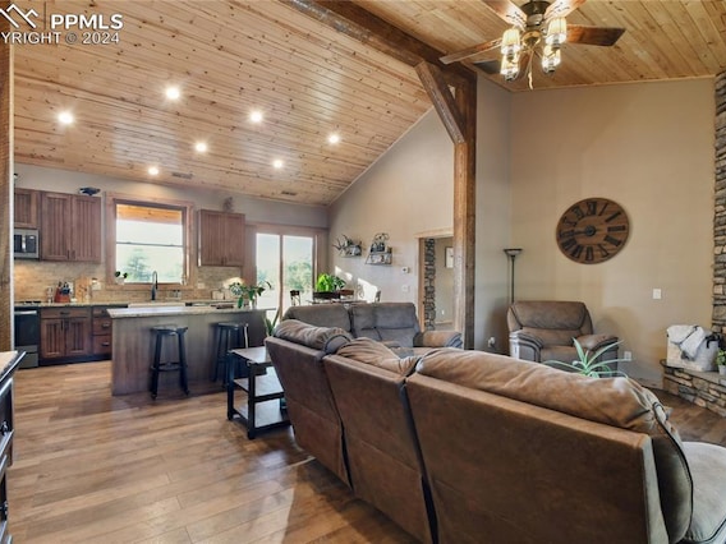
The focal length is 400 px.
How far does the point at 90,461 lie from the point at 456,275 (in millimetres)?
4289

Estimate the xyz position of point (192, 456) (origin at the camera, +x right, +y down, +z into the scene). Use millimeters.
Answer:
(-1225, 1328, 2902)

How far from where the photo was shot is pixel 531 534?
1.30 meters

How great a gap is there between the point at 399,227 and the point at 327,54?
3.07 meters

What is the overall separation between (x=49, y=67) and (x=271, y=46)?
8.04 feet

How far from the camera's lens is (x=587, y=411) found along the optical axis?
1.12 meters

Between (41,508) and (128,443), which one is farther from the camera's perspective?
(128,443)

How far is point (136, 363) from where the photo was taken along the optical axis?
14.6 ft

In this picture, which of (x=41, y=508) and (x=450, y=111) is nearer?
(x=41, y=508)

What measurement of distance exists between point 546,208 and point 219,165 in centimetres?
535

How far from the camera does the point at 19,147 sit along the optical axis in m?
5.69

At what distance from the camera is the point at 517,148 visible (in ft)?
19.0

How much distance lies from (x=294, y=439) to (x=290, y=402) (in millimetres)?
464

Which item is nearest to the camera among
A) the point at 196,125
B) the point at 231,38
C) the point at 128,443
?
the point at 128,443

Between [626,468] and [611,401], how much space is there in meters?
0.17

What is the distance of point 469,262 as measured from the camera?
17.4 feet

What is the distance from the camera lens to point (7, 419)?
1700 millimetres

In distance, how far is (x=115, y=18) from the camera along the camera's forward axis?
411 cm

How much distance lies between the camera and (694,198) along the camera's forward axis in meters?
4.43

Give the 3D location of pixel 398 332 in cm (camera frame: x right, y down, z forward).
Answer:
(43, 73, 480)

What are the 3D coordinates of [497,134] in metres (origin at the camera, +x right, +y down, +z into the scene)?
(1.94, -1.98, 5.70)

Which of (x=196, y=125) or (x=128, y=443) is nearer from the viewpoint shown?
(x=128, y=443)

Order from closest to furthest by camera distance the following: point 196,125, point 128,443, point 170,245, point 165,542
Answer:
point 165,542 → point 128,443 → point 196,125 → point 170,245
